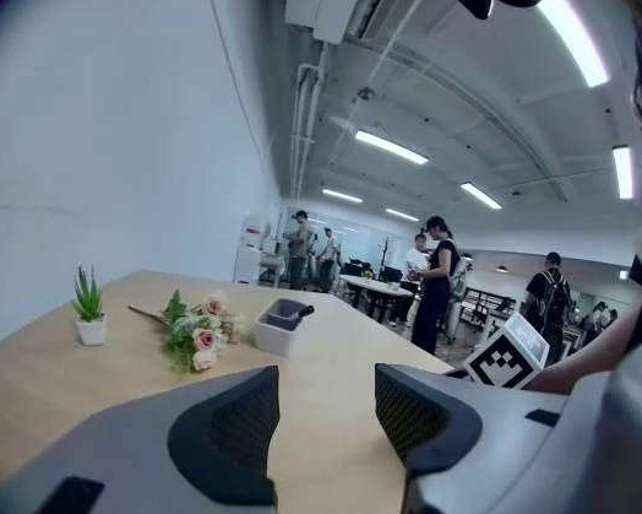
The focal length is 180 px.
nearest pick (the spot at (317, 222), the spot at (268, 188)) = spot at (268, 188)
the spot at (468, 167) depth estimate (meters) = 3.27
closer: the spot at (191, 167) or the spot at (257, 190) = spot at (191, 167)
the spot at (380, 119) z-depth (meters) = 2.98
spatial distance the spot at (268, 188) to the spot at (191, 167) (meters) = 2.70
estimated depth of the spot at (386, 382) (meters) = 0.08
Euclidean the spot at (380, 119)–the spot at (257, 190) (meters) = 2.58
